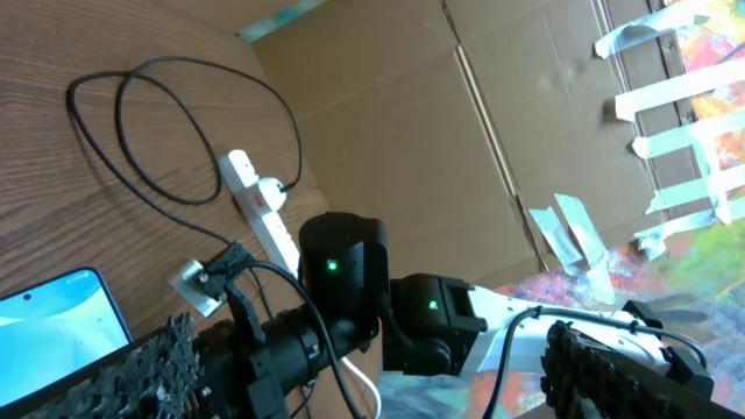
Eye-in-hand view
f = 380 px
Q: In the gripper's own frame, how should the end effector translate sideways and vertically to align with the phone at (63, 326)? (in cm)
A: Left 22.0 cm / down 11.9 cm.
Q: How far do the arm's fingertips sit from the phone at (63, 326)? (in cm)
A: 28.2 cm.
